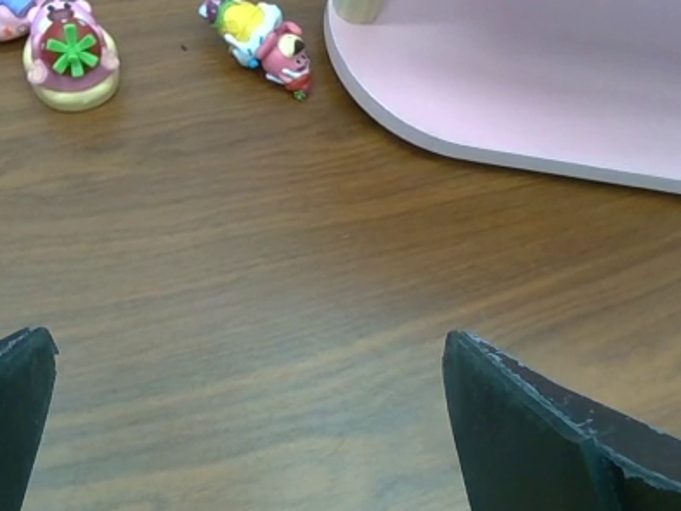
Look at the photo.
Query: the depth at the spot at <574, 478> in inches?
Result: approx. 3.4 in
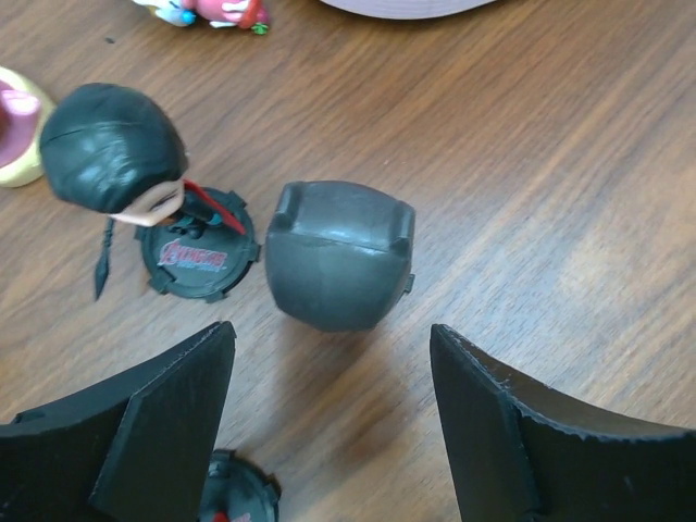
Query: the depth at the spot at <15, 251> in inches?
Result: approx. 8.0 in
